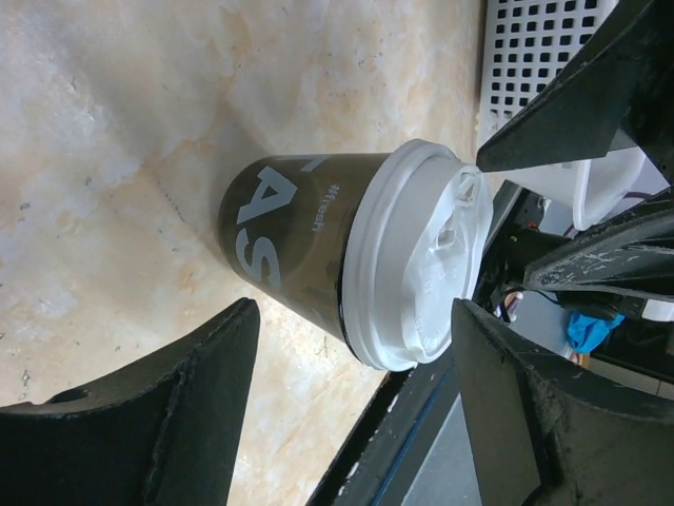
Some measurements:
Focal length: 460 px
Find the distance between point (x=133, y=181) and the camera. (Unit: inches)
About 7.3 inches
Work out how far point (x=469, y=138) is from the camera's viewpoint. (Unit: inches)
About 15.5 inches
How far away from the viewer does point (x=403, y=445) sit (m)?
About 0.433 meters
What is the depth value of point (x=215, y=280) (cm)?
About 22.7 centimeters
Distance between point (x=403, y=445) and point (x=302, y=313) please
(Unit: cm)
About 30.8 centimeters
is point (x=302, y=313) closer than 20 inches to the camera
Yes
